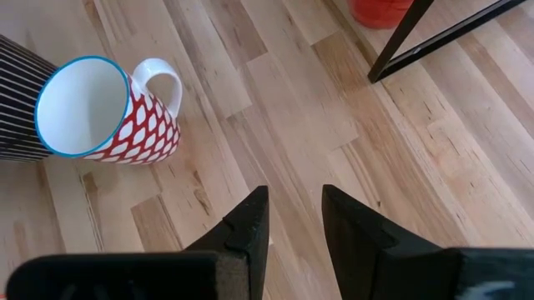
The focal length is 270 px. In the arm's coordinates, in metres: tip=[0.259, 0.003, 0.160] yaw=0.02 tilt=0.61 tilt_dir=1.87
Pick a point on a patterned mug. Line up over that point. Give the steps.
Patterned mug: pixel (101, 109)
Where the gripper would land: (315, 206)
Offset right in the picture ≈ -0.190 m
Offset up in the picture ≈ 0.086 m
Picture right, in the arm's axes = (cos(yaw), sin(yaw)) = (cos(0.02), sin(0.02)) = (1.000, 0.020)
Picture up, in the arm's axes = (-sin(yaw), cos(yaw)) = (-0.020, 1.000)
Move = offset right × picture right + offset up × picture up = -0.190 × (1.000, 0.020) + 0.086 × (-0.020, 1.000) = (-0.192, 0.082) m
New position = tip + move = (0.259, 0.003) + (-0.192, 0.082) = (0.067, 0.085) m
Length of the move = √((-0.192)² + 0.082²) = 0.209 m
Already lined up (within 0.02 m)? 0.209 ≥ 0.02, so no
